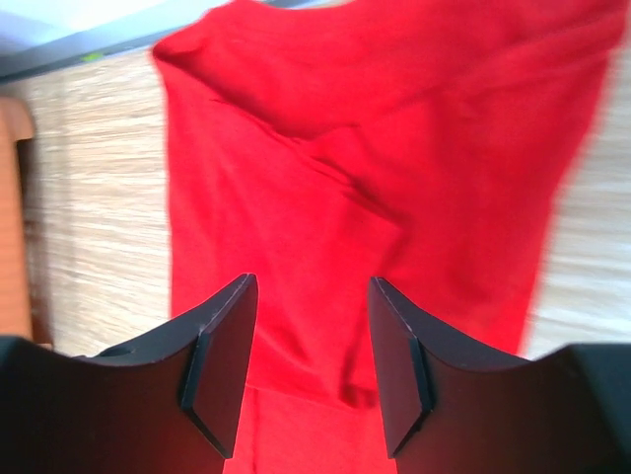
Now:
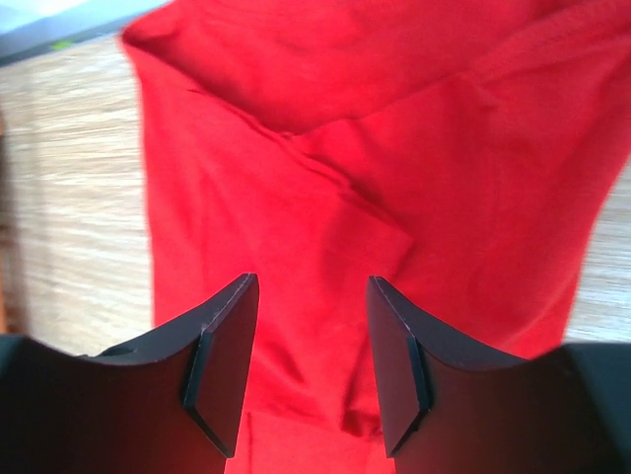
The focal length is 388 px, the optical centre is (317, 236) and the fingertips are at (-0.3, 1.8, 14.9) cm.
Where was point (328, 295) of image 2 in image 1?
[330, 280]
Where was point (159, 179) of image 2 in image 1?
[180, 178]
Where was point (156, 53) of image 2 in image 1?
[182, 67]
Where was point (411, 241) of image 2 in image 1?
[403, 233]
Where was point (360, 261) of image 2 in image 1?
[358, 251]
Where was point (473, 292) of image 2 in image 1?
[454, 277]
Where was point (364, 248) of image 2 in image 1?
[361, 239]
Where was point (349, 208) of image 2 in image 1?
[349, 204]
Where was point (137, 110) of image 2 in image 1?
[162, 116]
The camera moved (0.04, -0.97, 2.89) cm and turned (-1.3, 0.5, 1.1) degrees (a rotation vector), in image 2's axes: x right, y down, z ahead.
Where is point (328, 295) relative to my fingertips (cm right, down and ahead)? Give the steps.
Same point in image 1: (330, 280)
Lens distortion: small
Without the rotation = (330, 280) rotated by (1.3, -0.5, -1.1) degrees = (327, 271)
Shift in y = 271 - 295 = -24 px
Pixels from centre = 271 - 236 = 35 px
Depth = (focal length · move down - pixels from centre · move ahead) / shift = (388 · (-0.97) - 35 · 2.89) / (-24) = (-376.36 - 101.15) / (-24) = -477.51 / (-24) = 19.9 cm
Right of the camera = (x - centre x) · depth / focal length = (328 - 317) · 19.9 / 388 = 0.6 cm
Down from the camera = (y - centre y) · depth / focal length = (295 - 236) · 19.9 / 388 = 3.0 cm
Offset = (right, down, depth) - fingertips = (0.6, 3.0, 19.9) - (-0.3, 1.8, 14.9) = (0.9, 1.2, 5.0) cm
Between the fingers? no
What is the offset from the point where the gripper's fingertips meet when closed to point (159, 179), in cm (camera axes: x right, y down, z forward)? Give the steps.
Same point in image 1: (180, 178)
Lens distortion: small, but the parallax is too slight for a reliable depth
Estimated depth ≈ 26.3 cm
Right of the camera = (x - centre x) · depth / focal length = (159 - 317) · 26.3 / 388 = -10.7 cm
Down from the camera = (y - centre y) · depth / focal length = (179 - 236) · 26.3 / 388 = -3.9 cm
Offset = (right, down, depth) - fingertips = (-10.7, -3.9, 26.3) - (-0.3, 1.8, 14.9) = (-10.4, -5.7, 11.4) cm
Between the fingers? no
